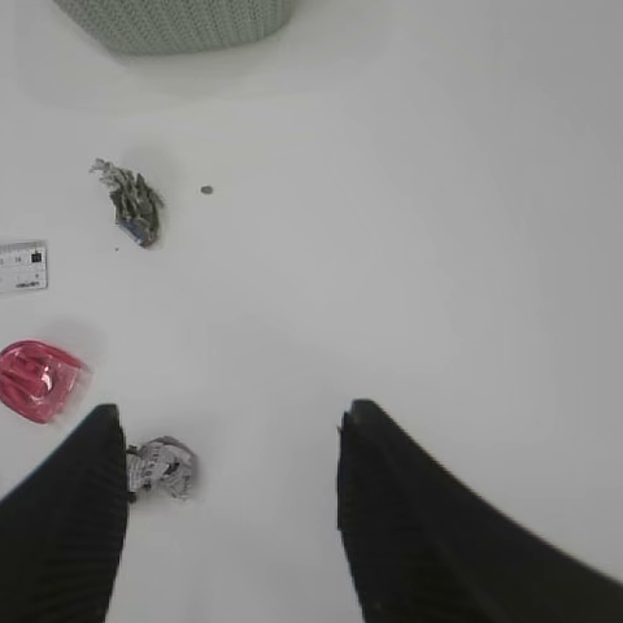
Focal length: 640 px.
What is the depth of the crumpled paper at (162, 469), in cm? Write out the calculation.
True span ≈ 2.6 cm
Opposite edges: (160, 438), (164, 492)
Span in pixels = √((164 − 160)² + (492 − 438)²) = 54 px
Distance = focal length × true span / span in pixels = 640 × 2.6 / 54 = 30.8 cm
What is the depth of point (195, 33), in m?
0.35
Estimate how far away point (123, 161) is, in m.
0.37
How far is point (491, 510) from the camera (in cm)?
8.2
